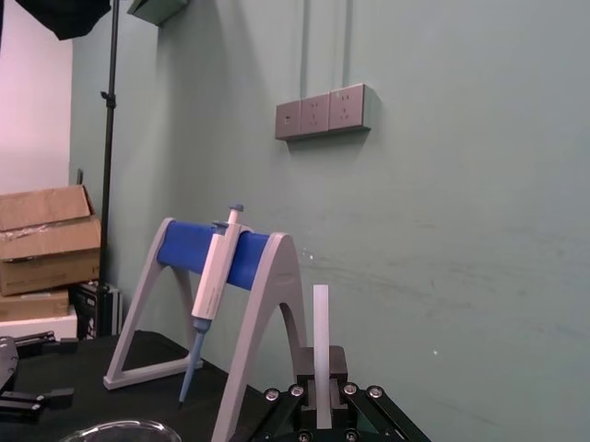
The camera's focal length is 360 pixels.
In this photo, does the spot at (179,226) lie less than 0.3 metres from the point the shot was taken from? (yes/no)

no

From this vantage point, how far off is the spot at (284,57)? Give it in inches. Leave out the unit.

37.7

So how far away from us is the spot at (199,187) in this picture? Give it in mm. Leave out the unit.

1246

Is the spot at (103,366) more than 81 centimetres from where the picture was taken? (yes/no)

no

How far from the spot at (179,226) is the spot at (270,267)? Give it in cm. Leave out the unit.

24.8

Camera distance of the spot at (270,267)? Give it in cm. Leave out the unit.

40.5

